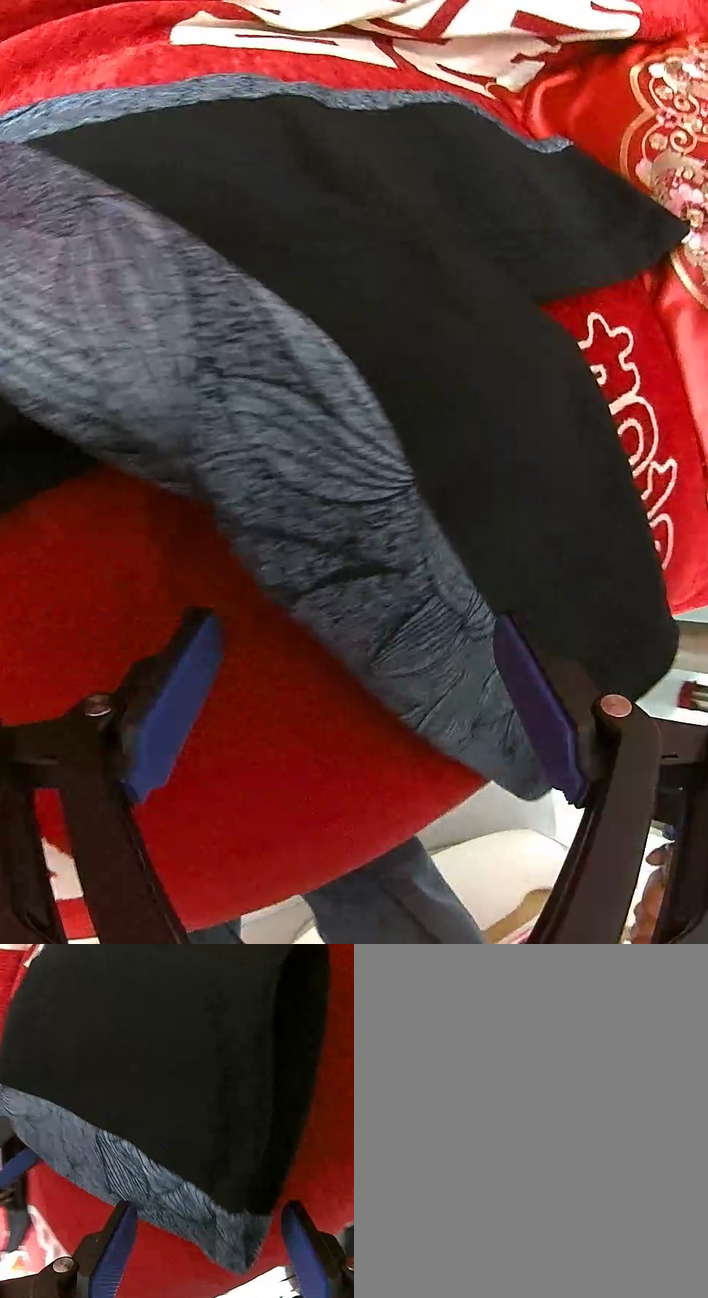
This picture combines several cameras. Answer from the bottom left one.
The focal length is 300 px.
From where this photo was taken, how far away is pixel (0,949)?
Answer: 36.5 cm
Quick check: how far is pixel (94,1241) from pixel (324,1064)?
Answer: 10.3 cm
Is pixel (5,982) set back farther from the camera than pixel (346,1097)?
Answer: Yep
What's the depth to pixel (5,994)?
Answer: 43.1 cm
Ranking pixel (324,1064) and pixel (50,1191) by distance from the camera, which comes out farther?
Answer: Pixel (50,1191)
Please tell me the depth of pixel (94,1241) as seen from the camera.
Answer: 8.7 cm
